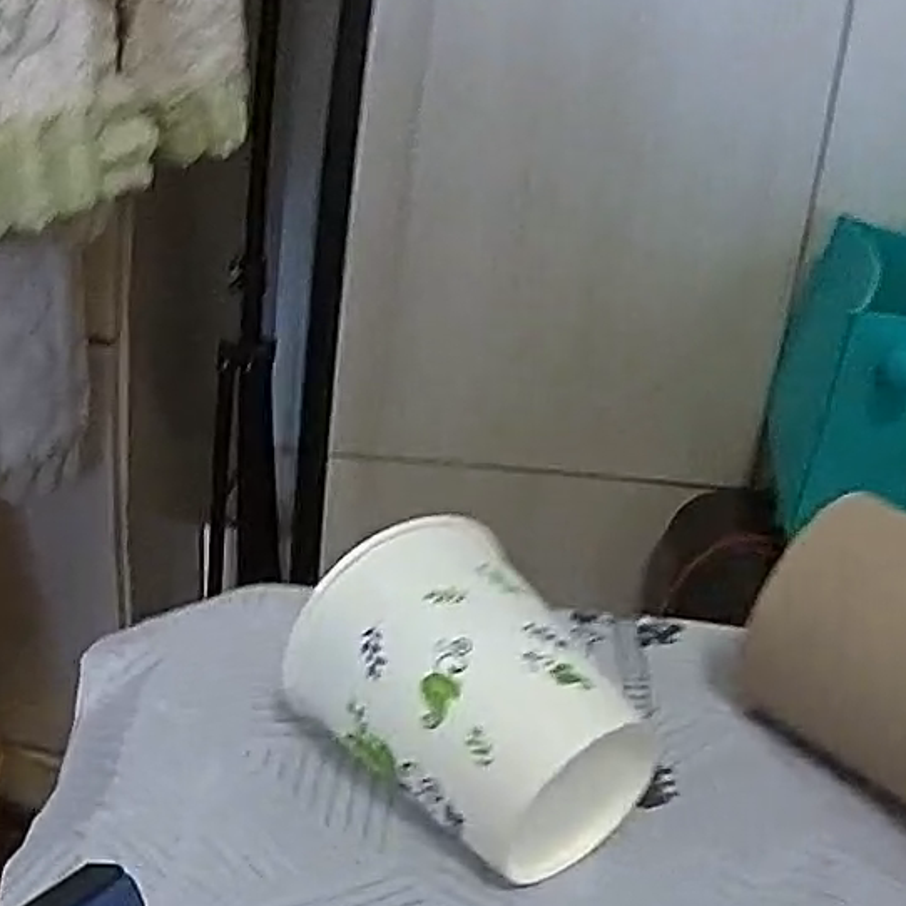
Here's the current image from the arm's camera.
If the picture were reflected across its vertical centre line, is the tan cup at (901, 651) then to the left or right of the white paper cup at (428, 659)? left
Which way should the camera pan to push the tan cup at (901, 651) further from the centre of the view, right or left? left
